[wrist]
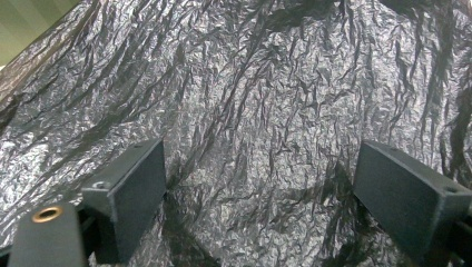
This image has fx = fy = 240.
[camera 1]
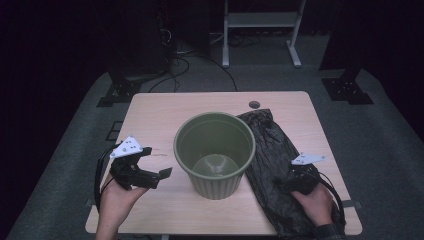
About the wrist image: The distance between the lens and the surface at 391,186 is 2.9 inches.
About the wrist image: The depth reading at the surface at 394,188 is 2.8 inches.
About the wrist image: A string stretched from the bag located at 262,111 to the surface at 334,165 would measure 1.7 inches.
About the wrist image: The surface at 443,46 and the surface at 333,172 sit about 4.3 inches from each other.
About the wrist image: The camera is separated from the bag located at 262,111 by 4.9 inches.
